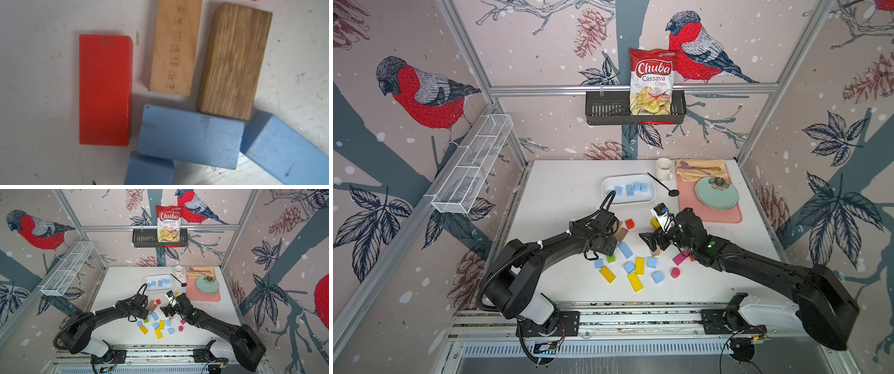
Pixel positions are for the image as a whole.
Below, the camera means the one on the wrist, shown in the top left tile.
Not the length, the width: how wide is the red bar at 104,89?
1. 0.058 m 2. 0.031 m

2

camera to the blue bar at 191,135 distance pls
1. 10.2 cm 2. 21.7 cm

1

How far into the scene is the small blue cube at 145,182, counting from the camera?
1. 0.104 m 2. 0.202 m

1

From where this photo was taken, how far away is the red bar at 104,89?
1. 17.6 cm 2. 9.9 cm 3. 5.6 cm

2

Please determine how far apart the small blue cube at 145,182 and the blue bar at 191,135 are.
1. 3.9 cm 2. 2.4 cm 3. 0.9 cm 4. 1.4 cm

1

